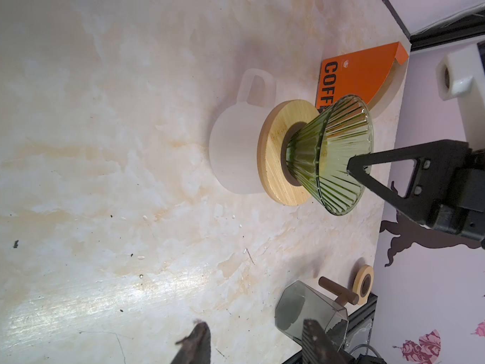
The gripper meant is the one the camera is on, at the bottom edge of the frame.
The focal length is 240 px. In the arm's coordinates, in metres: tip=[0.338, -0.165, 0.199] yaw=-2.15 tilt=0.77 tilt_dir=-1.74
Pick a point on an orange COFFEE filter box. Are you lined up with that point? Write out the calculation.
Orange COFFEE filter box: at (356, 73)
Where the gripper would land, going straight down: (125, 230)
Gap right in the picture ≈ 0.314 m
Gap up in the picture ≈ 0.180 m
Picture right, in the arm's axes = (cos(yaw), sin(yaw)) = (cos(-2.15), sin(-2.15)) = (-0.547, -0.837)
Picture up, in the arm's axes = (-sin(yaw), cos(yaw)) = (0.837, -0.547)
Move = gap right × picture right + gap up × picture up = 0.314 × (-0.547, -0.837) + 0.180 × (0.837, -0.547) = (-0.021, -0.361) m
Target = tip + move = (0.338, -0.165) + (-0.021, -0.361) = (0.317, -0.526) m
Length of the move = √((-0.021)² + (-0.361)²) = 0.362 m
Lined up (within 0.02 m)? 0.362 ≥ 0.02, so no
